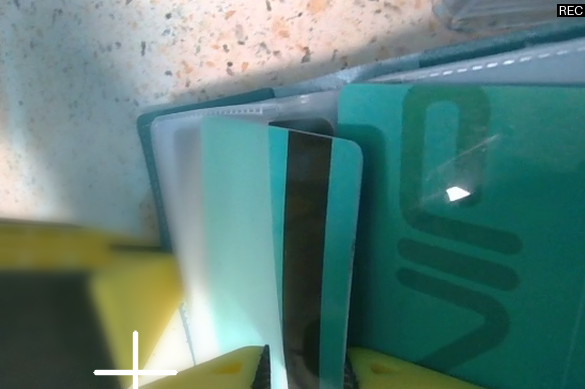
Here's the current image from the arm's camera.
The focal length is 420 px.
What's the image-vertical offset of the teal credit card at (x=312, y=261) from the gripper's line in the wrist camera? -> Nudge it 2.5 centimeters up.
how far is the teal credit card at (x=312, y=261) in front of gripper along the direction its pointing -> Still 0.5 centimeters.
